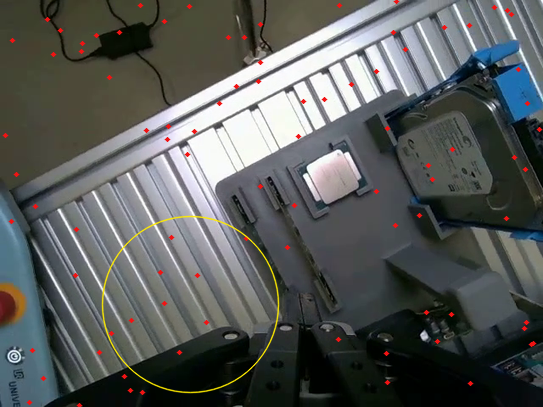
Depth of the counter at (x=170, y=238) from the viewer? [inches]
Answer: 13.2 inches
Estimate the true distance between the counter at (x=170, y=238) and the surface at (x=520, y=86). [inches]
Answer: 11.7 inches
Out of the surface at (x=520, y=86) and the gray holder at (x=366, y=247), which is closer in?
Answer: the surface at (x=520, y=86)
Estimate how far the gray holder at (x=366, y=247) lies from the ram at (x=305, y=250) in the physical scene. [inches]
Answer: 2.4 inches
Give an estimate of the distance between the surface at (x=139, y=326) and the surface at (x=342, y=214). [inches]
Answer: 9.2 inches
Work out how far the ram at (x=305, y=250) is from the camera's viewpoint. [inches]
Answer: 13.0 inches
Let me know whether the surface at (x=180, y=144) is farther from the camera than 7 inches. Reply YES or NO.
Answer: YES
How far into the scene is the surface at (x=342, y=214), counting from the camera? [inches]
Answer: 13.0 inches
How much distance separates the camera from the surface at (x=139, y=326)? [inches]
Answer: 13.3 inches
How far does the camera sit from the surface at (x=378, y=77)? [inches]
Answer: 13.0 inches
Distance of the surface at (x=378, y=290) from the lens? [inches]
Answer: 13.1 inches
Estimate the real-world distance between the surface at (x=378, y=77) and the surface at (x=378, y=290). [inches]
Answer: 8.4 inches
